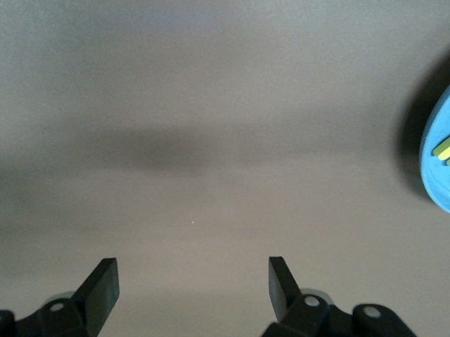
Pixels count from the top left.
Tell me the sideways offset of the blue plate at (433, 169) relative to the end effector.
Right by 20.8 centimeters
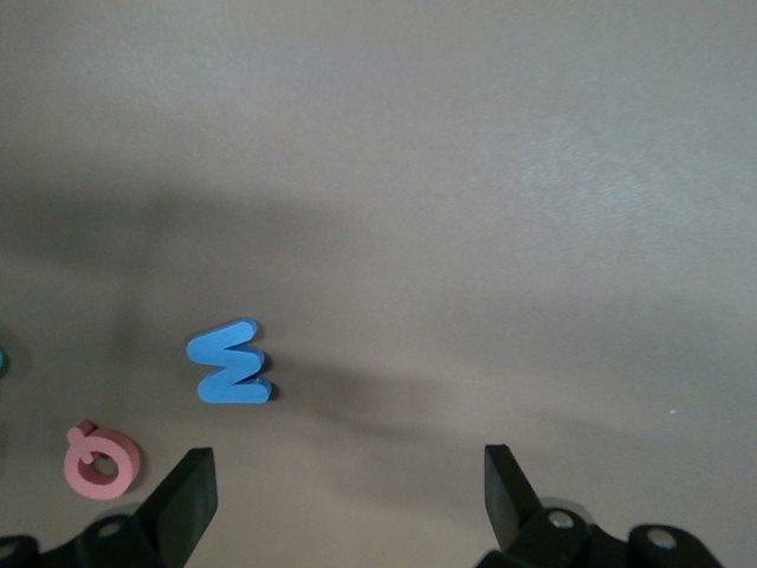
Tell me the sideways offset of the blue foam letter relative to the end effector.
Left by 6.0 centimeters
